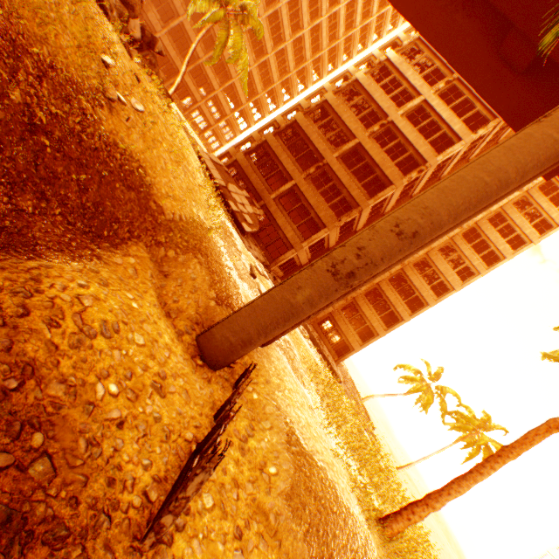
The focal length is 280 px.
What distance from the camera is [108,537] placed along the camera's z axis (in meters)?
3.39

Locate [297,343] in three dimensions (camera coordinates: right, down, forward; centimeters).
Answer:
(99, 354, 1539)

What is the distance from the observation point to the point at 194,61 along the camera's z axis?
35.4 meters

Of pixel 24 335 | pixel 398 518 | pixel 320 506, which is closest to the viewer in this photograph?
pixel 24 335

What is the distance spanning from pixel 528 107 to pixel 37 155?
20.0 metres

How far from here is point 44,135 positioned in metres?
5.43

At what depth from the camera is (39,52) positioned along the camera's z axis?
5.20 metres

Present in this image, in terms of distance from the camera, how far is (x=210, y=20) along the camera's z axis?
53.7ft

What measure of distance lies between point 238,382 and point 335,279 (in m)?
4.21

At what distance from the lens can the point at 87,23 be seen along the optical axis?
21.7 feet

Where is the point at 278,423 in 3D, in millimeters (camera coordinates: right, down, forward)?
(-40, 4434, 8625)

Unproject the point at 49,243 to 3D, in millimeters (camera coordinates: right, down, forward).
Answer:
(-4429, -698, 5379)

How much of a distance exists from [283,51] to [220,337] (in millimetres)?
48132

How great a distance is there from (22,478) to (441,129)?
1096 inches

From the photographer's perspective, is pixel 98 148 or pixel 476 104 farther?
pixel 476 104

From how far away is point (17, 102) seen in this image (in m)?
4.89

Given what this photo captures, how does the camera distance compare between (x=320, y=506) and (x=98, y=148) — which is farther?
(x=320, y=506)

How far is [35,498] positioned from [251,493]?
15.1 feet

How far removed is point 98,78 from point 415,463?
4078 cm

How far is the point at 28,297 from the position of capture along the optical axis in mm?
4195

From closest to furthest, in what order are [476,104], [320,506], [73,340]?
[73,340] → [320,506] → [476,104]

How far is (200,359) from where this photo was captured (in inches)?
317
